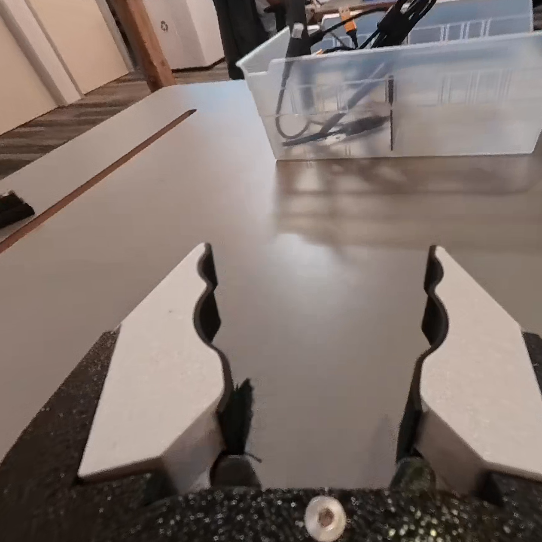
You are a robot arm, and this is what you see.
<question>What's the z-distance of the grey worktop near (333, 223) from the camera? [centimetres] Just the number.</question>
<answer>29.5</answer>
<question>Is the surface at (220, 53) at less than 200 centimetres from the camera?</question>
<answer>Nope</answer>
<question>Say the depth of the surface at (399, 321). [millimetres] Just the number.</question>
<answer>204</answer>
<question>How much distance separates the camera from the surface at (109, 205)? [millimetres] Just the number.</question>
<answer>414</answer>
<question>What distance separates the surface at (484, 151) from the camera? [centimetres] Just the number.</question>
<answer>31.3</answer>
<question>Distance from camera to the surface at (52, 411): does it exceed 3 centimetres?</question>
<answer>Yep</answer>
